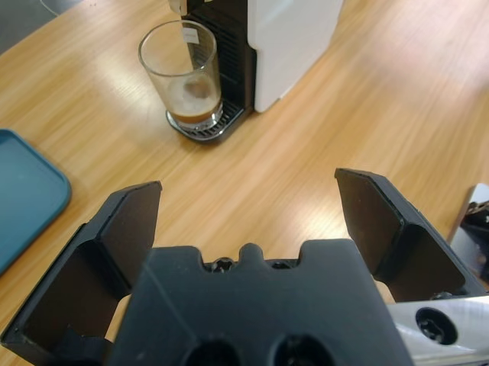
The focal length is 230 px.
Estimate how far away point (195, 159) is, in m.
0.285
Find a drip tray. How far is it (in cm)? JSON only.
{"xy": [233, 113], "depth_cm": 27.9}
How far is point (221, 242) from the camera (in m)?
0.251
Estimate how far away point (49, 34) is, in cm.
35.8
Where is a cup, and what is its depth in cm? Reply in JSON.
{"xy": [179, 49], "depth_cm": 23.8}
